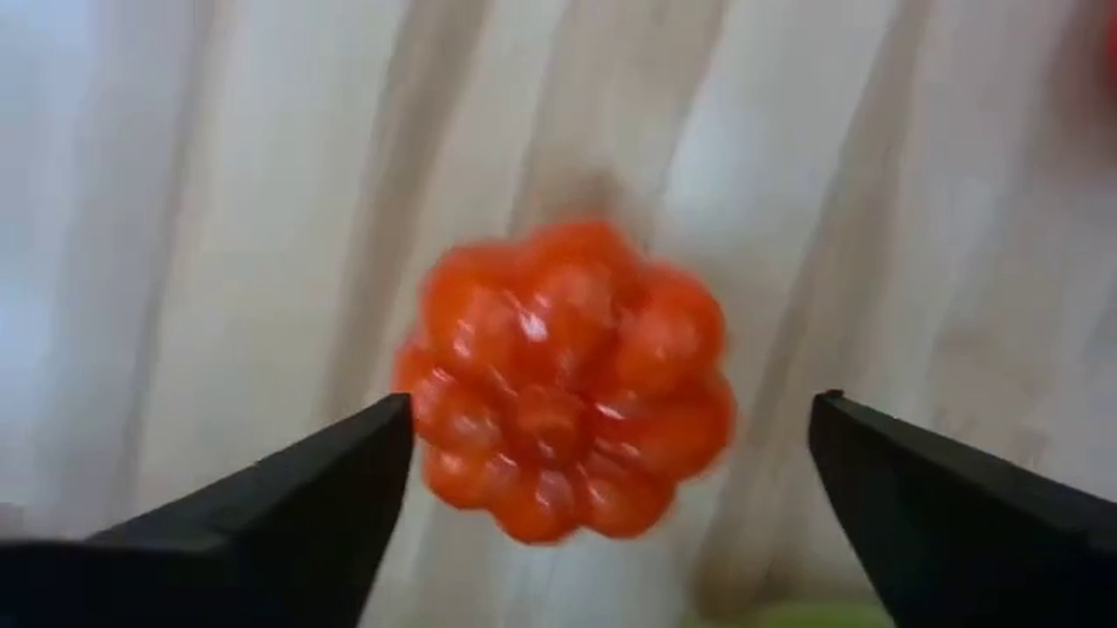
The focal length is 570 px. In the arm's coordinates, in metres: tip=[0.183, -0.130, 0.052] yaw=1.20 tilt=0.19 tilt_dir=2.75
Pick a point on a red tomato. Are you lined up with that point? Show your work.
Red tomato: pixel (562, 368)
Going straight down, the gripper lands at: (612, 407)
Offset right in the image ≈ -0.011 m
Offset up in the image ≈ 0.009 m
Image right, in the arm's axes = (cos(yaw), sin(yaw)) = (cos(1.20), sin(1.20)) = (0.362, 0.932)
Image up, in the arm's axes = (-sin(yaw), cos(yaw)) = (-0.932, 0.362)
Move = offset right × image right + offset up × image up = -0.011 × (0.362, 0.932) + 0.009 × (-0.932, 0.362) = (-0.012, -0.007) m
Goal = tip + move = (0.183, -0.130) + (-0.012, -0.007) = (0.171, -0.137) m
Distance to move = √((-0.012)² + (-0.007)²) = 0.014 m
Lined up (within 0.02 m)? 0.014 < 0.02, so yes
